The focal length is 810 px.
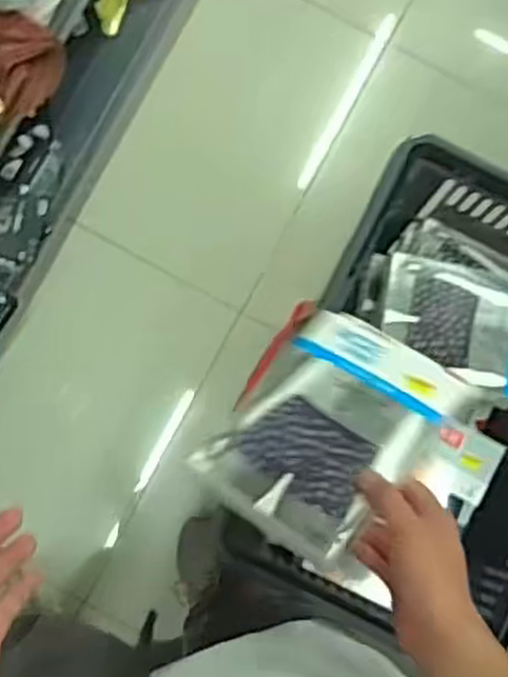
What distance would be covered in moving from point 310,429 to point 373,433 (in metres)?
0.048

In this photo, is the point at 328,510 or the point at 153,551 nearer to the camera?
the point at 328,510

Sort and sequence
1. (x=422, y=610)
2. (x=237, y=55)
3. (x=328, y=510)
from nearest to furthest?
(x=422, y=610)
(x=328, y=510)
(x=237, y=55)

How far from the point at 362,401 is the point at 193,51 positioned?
5.440ft

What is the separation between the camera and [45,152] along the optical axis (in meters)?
1.430

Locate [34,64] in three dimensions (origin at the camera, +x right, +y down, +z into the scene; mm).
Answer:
(-299, -370, 1115)

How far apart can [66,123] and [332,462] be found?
1.053 metres

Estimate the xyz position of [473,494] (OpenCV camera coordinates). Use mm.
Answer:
(228, 163, 856)

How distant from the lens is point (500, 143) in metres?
2.072

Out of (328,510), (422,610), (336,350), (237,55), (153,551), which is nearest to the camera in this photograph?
(422,610)

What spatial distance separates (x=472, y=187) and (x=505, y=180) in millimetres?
34

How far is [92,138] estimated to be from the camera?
149.2cm

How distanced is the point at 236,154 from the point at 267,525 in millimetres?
1759

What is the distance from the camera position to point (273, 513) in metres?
0.588

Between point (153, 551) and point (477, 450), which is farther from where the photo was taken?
point (153, 551)

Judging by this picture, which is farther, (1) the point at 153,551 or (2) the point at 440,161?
(1) the point at 153,551

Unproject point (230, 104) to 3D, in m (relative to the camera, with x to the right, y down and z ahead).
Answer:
(-0.064, -0.607, 2.172)

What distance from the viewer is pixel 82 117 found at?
1.478 m

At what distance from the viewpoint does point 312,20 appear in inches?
83.59

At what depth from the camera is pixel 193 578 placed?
1.468 m

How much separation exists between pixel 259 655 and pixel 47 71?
2.901 ft

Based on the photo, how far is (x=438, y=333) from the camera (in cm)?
88.3

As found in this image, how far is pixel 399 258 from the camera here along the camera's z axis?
0.924 m
